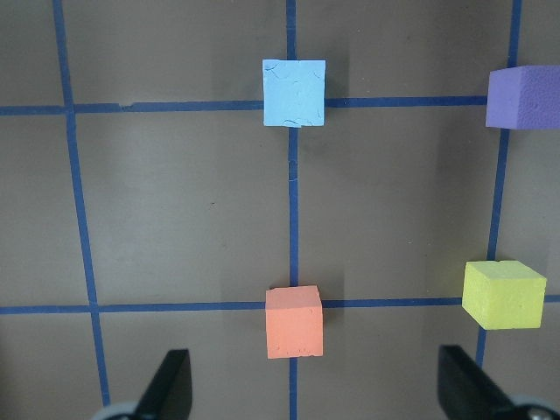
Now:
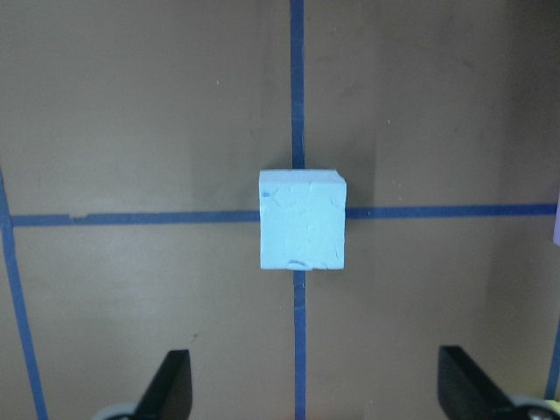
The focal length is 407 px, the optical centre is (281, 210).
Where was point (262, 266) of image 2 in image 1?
[265, 124]
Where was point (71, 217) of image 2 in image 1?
[120, 105]
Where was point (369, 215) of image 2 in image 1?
[345, 104]
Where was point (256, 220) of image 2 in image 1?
[260, 108]
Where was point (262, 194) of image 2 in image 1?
[265, 68]
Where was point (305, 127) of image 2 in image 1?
[297, 34]
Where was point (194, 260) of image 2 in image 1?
[213, 140]
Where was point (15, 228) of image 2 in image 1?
[77, 115]
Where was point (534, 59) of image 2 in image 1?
out of view
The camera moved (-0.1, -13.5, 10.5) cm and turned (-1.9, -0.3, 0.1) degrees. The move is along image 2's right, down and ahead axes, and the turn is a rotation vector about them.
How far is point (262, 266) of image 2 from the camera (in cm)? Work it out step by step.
Match in image 1: (265, 124)
Lens distortion: small
With the camera's turn undone = (265, 124) rotated by (1.9, 0.3, -0.1) degrees = (267, 110)
Shift in y = 110 - 266 = -156 px
Pixels from centre = 110 - 210 = -100 px
Depth = (focal length × move down - pixels from centre × move ahead) / shift = (407 × (-13.5) - (-100) × 10.5) / (-156) = (-5494.5 - (-1050)) / (-156) = -4444.5 / (-156) = 28.5 cm
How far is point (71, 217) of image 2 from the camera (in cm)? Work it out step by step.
Match in image 1: (120, 105)
Lens distortion: small
With the camera's turn undone = (120, 105) rotated by (1.9, 0.3, -0.1) degrees = (121, 91)
Shift in y = 91 - 217 = -126 px
Pixels from centre = 91 - 210 = -119 px
Depth = (focal length × move down - pixels from centre × move ahead) / shift = (407 × (-13.5) - (-119) × 10.5) / (-126) = (-5494.5 - (-1249.5)) / (-126) = -4245 / (-126) = 33.7 cm
